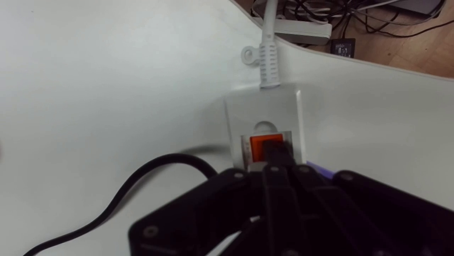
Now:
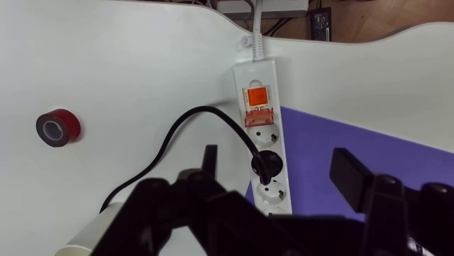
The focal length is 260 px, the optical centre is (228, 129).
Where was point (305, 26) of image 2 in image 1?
hidden
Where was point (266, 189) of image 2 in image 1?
out of view
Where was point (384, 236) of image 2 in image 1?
on the gripper
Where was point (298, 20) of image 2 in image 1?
[317, 47]
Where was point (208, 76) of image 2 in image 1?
[190, 101]
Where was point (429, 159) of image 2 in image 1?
out of view
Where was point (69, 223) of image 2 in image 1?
out of view
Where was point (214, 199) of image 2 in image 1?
on the gripper
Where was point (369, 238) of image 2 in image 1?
on the gripper
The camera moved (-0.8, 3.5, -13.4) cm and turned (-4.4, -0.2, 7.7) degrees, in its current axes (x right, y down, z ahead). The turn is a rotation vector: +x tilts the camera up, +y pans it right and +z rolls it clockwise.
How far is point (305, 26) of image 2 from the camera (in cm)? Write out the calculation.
Match in image 1: hidden, so can't triangulate
Estimated depth: about 100.8 cm
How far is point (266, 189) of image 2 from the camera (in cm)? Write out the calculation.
Match in image 1: out of view, so can't triangulate
Estimated depth: about 35.6 cm
